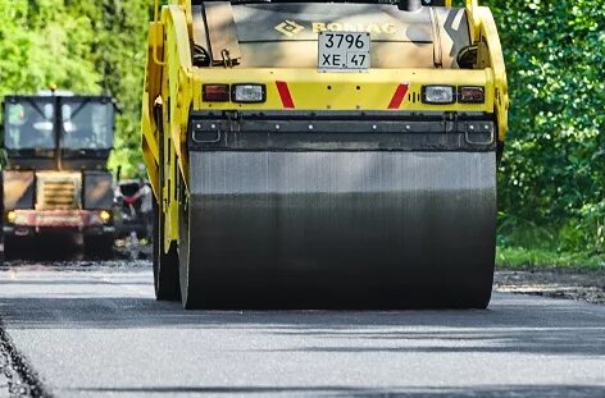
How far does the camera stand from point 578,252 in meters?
46.2

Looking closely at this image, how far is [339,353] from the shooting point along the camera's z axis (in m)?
17.8

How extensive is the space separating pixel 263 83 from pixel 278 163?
22.2 inches

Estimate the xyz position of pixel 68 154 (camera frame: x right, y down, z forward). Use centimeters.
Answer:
(-397, -76, 5993)

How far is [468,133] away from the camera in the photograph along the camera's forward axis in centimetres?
2384

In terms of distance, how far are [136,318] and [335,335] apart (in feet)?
13.3

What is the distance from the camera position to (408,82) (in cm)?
2389

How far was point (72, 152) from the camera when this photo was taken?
5993 cm

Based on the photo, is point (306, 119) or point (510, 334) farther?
point (306, 119)

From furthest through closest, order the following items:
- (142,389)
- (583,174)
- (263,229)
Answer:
(583,174), (263,229), (142,389)

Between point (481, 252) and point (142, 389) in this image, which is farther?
point (481, 252)

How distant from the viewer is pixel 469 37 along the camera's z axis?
2496 centimetres

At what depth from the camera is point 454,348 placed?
60.0 ft

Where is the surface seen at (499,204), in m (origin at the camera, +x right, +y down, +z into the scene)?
(3.03, 0.08, 54.37)

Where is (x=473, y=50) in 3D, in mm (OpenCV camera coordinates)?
(1204, -1046, 24832)

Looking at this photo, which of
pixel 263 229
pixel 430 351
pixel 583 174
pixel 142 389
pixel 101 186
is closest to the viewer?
pixel 142 389

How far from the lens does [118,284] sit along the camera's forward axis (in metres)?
35.5

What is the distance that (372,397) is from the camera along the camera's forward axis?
46.4ft

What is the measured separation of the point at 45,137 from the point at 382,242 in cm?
3634

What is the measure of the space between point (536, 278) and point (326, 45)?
43.6 feet

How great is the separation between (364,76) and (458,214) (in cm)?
115

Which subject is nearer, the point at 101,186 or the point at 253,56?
the point at 253,56

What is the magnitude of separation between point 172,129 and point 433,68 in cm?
189
